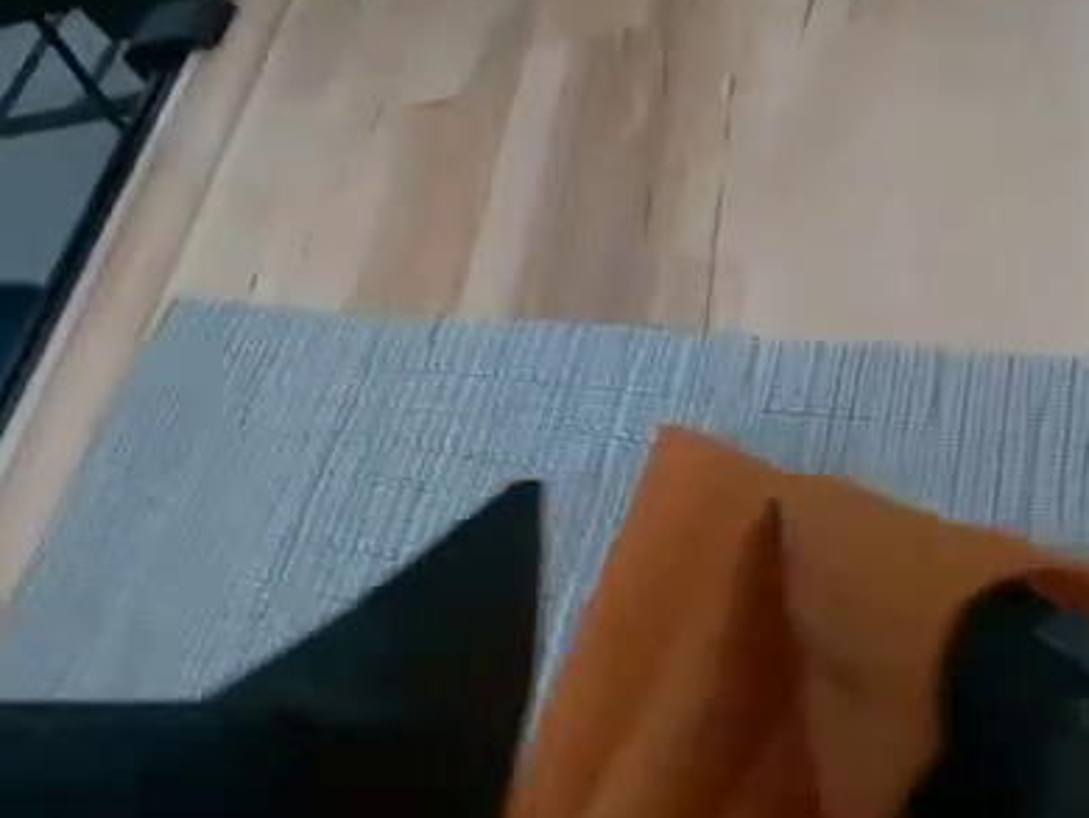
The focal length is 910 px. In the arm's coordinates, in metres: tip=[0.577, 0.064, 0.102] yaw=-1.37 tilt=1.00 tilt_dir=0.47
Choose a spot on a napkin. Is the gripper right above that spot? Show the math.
Napkin: at (763, 582)
Going straight down, the gripper lands at: (820, 692)
Error right in the picture ≈ -0.005 m
Error up in the picture ≈ 0.017 m
Picture right, in the arm's axes = (cos(yaw), sin(yaw)) = (cos(-1.37), sin(-1.37)) = (0.199, -0.980)
Picture up, in the arm's axes = (-sin(yaw), cos(yaw)) = (0.980, 0.199)
Move = error right × picture right + error up × picture up = -0.005 × (0.199, -0.980) + 0.017 × (0.980, 0.199) = (0.016, 0.008) m
New position = tip + move = (0.577, 0.064) + (0.016, 0.008) = (0.593, 0.072) m
Distance to move = √(0.016² + 0.008²) = 0.018 m
Lined up (within 0.02 m)? 0.018 < 0.02, so yes
